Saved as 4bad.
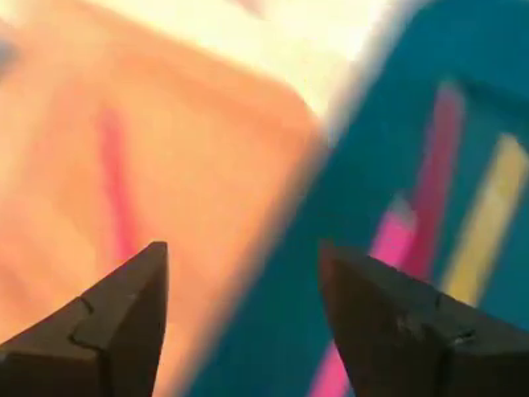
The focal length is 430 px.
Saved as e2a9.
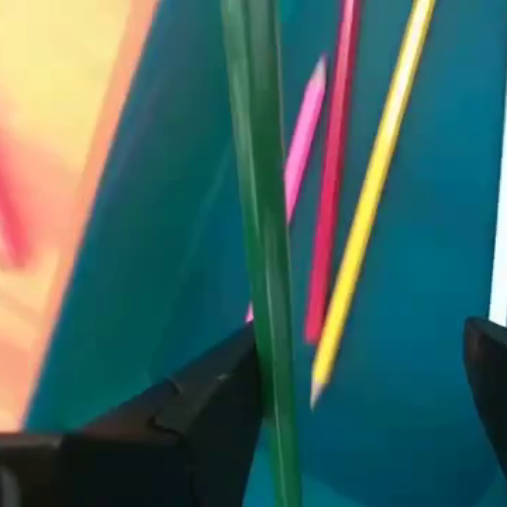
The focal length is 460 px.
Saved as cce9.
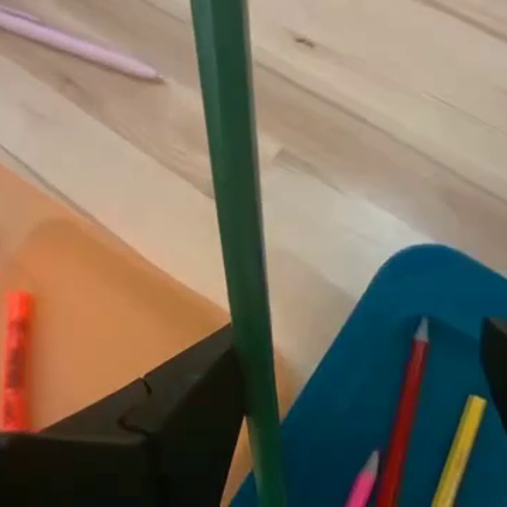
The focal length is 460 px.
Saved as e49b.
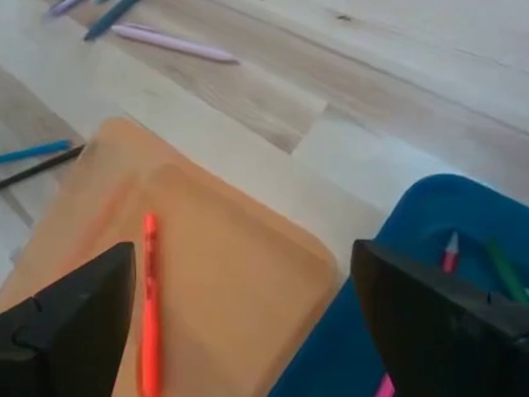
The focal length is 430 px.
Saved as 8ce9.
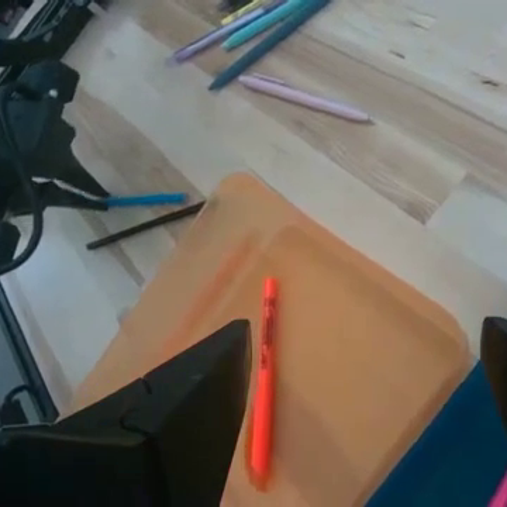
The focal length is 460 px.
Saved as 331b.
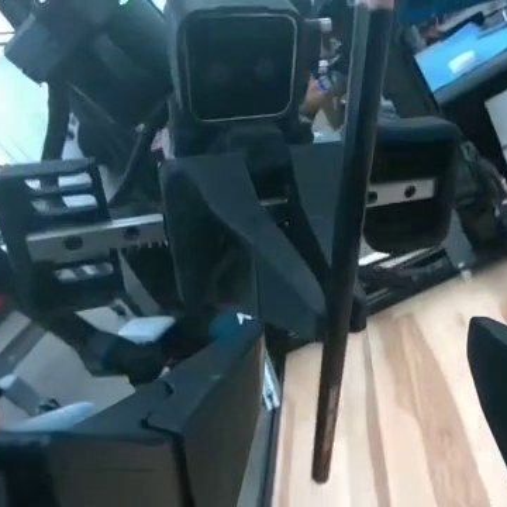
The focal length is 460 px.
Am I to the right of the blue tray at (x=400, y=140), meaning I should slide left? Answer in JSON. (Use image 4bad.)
{"result": false}
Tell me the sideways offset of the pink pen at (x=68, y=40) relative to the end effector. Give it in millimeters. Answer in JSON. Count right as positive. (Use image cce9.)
{"right_mm": -164}
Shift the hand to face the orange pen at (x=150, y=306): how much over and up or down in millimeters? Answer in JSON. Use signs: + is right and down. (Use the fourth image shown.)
{"right_mm": -48, "down_mm": 136}
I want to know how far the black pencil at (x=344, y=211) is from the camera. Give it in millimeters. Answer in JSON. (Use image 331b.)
{"result_mm": 112}
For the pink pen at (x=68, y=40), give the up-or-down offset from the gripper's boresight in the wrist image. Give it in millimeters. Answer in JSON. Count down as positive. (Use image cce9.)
{"down_mm": -82}
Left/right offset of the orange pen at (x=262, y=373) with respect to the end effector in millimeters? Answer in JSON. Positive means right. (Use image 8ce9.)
{"right_mm": -51}
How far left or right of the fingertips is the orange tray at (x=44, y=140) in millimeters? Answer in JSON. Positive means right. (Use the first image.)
{"right_mm": -129}
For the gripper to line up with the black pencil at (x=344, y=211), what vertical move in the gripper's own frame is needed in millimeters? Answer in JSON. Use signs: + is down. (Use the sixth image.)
{"down_mm": -26}
